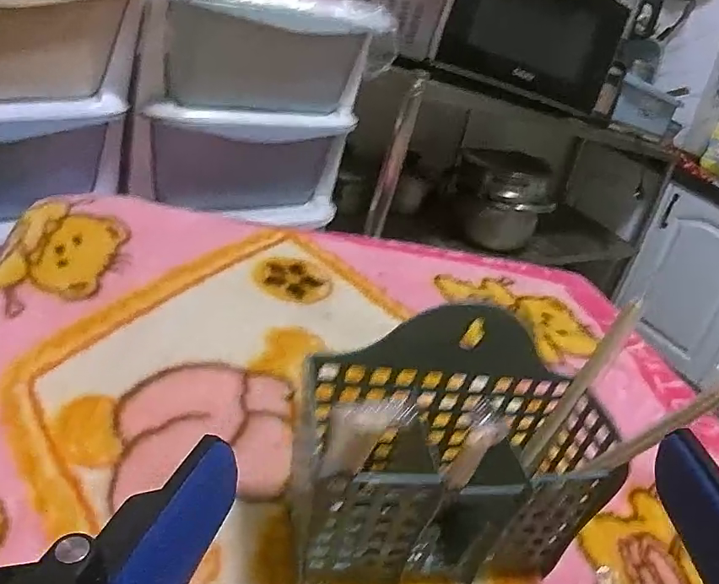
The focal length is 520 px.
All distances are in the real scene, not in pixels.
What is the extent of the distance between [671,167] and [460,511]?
161.4 cm

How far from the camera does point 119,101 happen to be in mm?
606

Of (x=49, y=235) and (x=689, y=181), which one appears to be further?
(x=689, y=181)

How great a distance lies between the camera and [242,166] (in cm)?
75.6

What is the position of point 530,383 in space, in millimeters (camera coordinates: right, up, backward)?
(104, -56, -304)

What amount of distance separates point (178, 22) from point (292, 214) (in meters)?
0.36

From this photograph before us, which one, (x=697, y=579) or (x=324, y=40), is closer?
(x=697, y=579)

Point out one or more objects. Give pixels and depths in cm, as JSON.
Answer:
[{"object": "pink bear blanket", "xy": [119, 355], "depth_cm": 39.9}, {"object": "dark green perforated utensil caddy", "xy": [440, 483], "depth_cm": 22.8}, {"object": "microwave", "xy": [507, 18], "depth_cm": 78.0}]

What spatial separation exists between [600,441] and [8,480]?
0.38 metres

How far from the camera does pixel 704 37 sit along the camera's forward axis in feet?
4.90

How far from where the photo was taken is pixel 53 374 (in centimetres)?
35.8

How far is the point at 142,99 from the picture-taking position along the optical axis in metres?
0.64

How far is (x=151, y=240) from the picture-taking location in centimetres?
56.9

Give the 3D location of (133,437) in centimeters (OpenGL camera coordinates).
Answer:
(-16.1, -9.9, -33.2)

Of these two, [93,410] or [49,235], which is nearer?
[93,410]

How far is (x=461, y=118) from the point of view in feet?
4.50

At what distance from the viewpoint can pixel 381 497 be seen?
22.8 centimetres

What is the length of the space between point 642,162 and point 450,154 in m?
0.72
